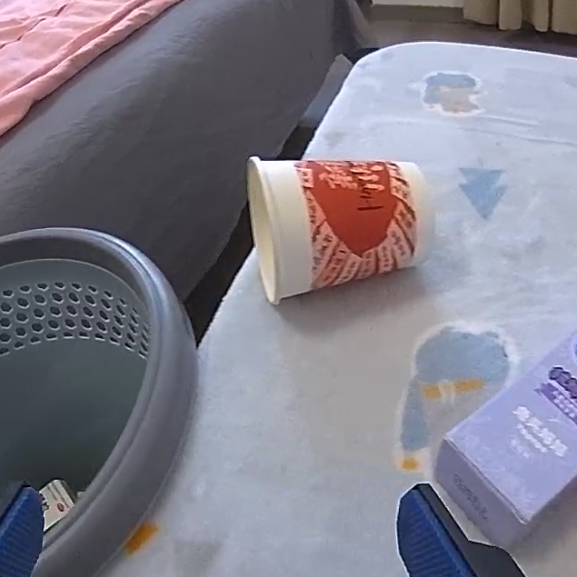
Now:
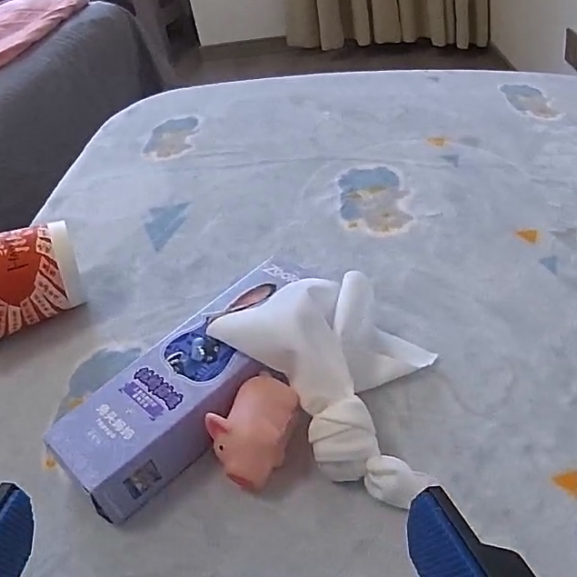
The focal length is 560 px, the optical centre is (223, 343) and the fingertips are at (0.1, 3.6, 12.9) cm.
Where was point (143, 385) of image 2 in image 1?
[562, 389]
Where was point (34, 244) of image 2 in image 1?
[389, 184]
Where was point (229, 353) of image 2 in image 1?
out of view
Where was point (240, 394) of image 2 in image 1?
out of view
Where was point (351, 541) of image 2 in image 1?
out of view
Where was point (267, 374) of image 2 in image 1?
out of view
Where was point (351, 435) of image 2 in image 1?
out of view
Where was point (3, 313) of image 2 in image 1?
[341, 261]
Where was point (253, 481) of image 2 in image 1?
out of view
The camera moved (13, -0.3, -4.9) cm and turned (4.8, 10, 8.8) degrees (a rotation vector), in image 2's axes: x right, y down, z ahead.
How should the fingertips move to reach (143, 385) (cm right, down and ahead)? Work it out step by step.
Match in image 1: (562, 389)
Lens distortion: too large to triangulate
Depth by eye ~ 24.7 cm
Right of the camera = (x - centre x) * depth / focal length = (143 - 223) * 24.7 / 560 = -3.5 cm
Down from the camera = (y - centre y) * depth / focal length = (385 - 343) * 24.7 / 560 = 1.9 cm
From the fingertips = (right, down, depth) - fingertips = (-3.5, 1.9, 24.7) - (0.1, 3.6, 12.9) = (-3.6, -1.7, 11.8) cm
Is that point where the fingertips would close? no
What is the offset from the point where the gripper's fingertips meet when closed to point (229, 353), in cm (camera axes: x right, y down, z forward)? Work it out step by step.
Match in image 1: out of view, so can't triangulate
Depth by eye ~ 25.0 cm
Right of the camera = (x - centre x) * depth / focal length = (229 - 223) * 25.0 / 560 = 0.3 cm
Down from the camera = (y - centre y) * depth / focal length = (353 - 343) * 25.0 / 560 = 0.4 cm
From the fingertips = (right, down, depth) - fingertips = (0.3, 0.4, 25.0) - (0.1, 3.6, 12.9) = (0.2, -3.2, 12.1) cm
Is that point where the fingertips would close? no
